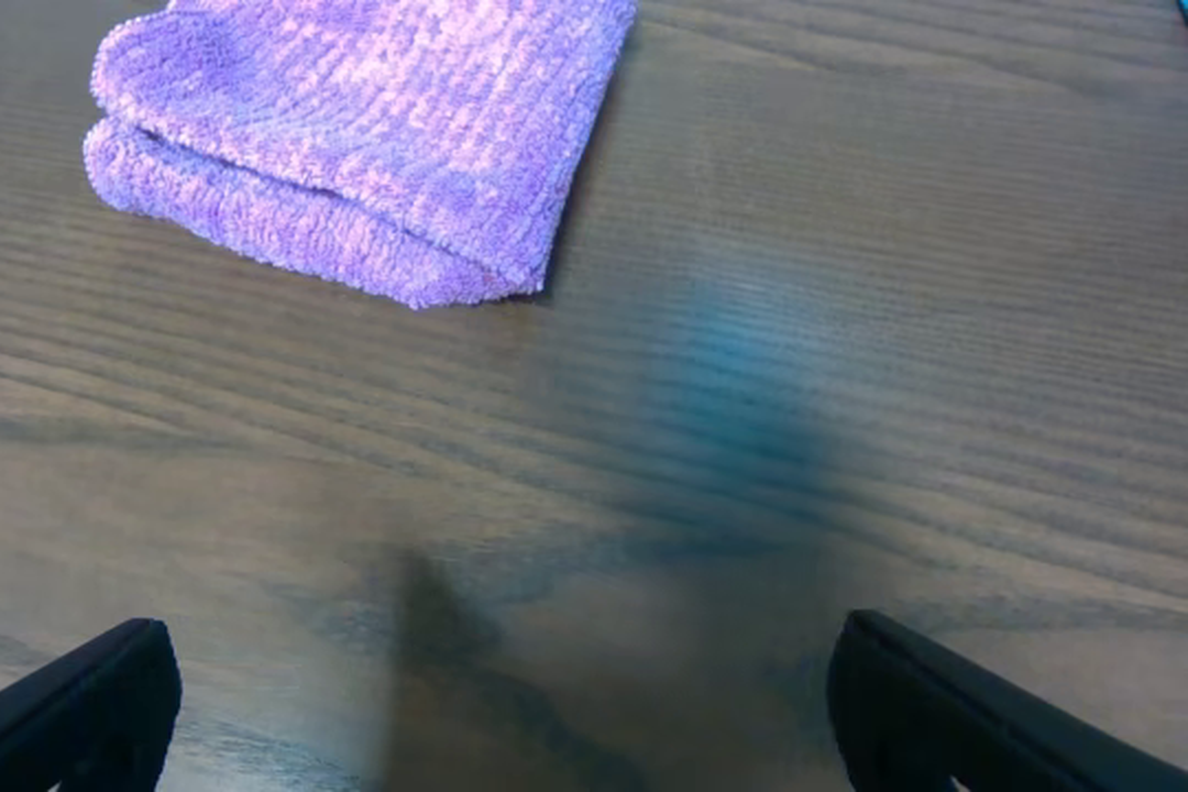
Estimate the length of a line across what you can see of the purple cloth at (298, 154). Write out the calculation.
True size ≈ 15.1 cm
Endpoints: (86, 154), (579, 154)
Size in pixels = 579 - 86 = 493 px
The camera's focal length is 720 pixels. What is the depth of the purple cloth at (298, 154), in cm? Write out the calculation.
Distance = focal length × true size / size in pixels = 720 × 15.1 / 493 = 22.1 cm
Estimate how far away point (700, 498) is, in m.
0.185
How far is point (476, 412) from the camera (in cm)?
20.0
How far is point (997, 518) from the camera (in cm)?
17.9
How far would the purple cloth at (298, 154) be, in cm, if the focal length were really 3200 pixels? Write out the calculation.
Distance = focal length × true size / size in pixels = 3200 × 15.1 / 493 = 98.0 cm
